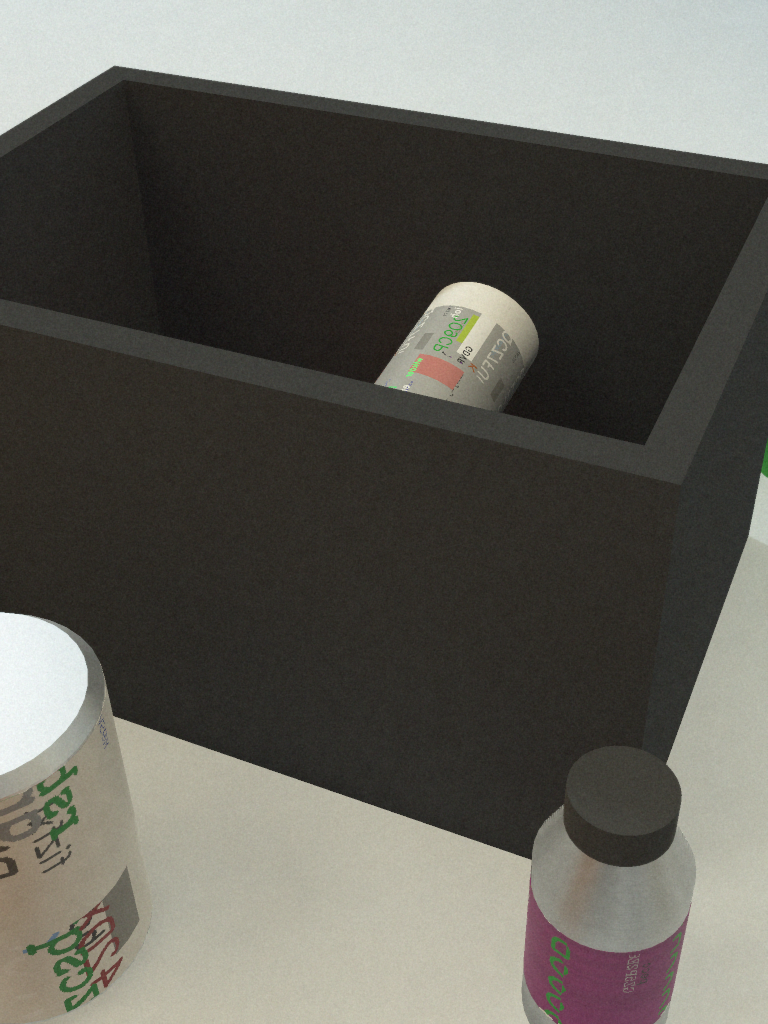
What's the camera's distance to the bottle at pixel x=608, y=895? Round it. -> 35cm
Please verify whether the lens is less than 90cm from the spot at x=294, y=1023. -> yep
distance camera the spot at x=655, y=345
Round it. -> 53cm
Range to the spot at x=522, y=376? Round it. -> 52cm
